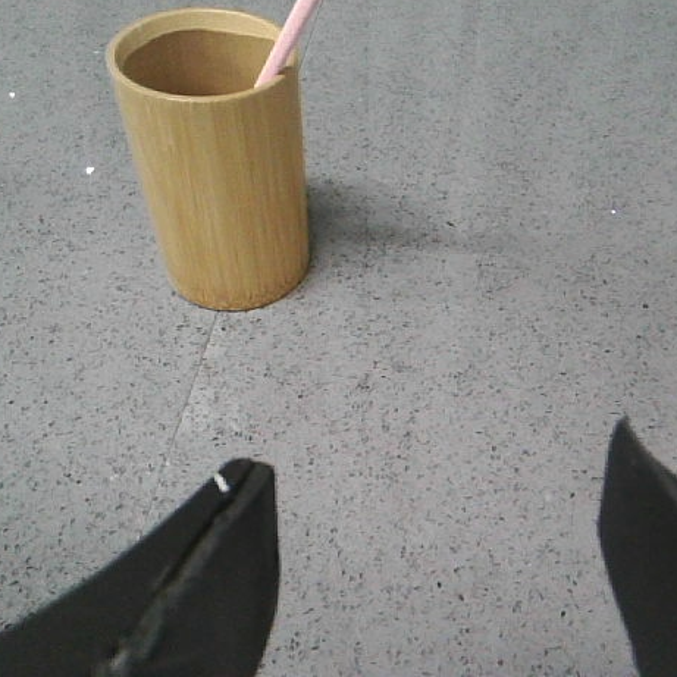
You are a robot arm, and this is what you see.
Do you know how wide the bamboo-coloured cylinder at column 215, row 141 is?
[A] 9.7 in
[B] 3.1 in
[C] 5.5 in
B

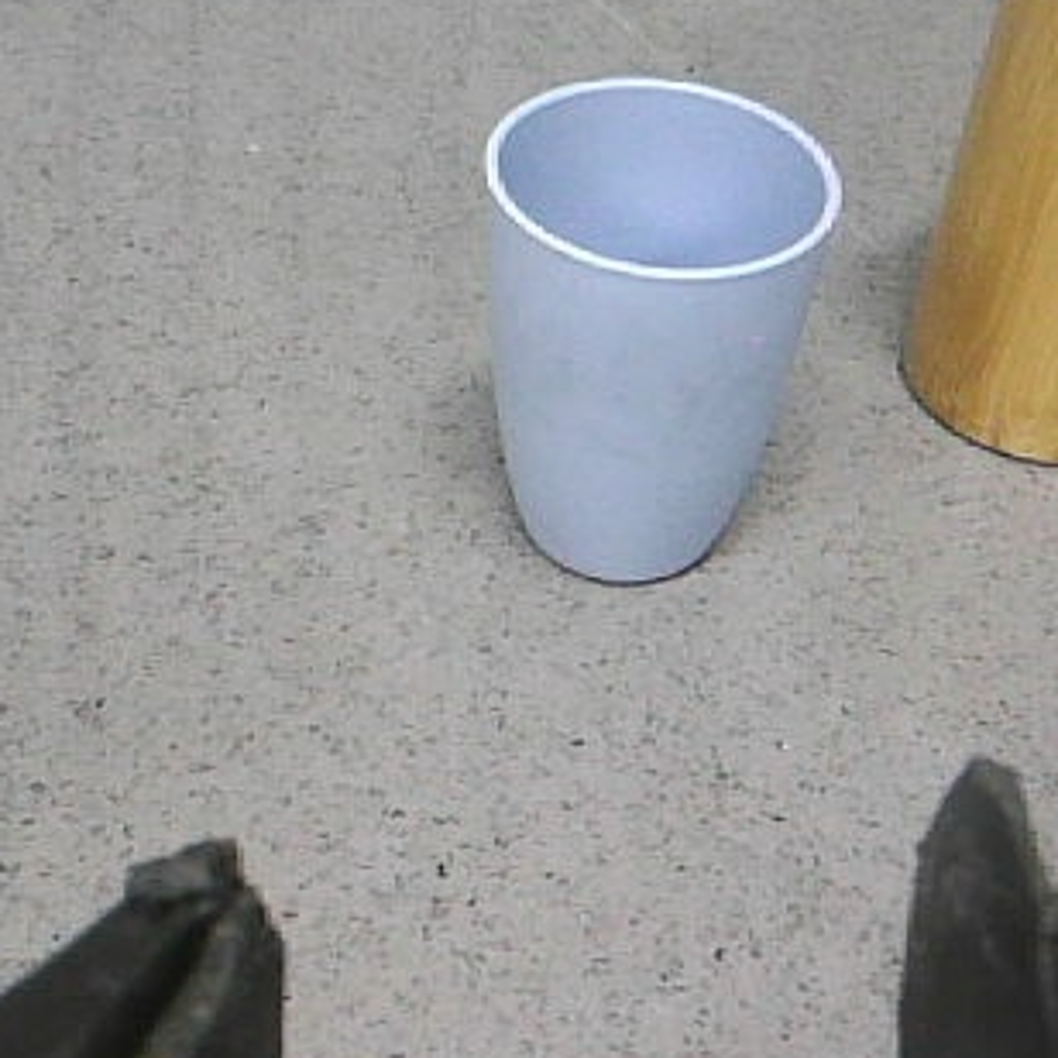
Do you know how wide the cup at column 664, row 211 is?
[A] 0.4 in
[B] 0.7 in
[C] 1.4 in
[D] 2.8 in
D

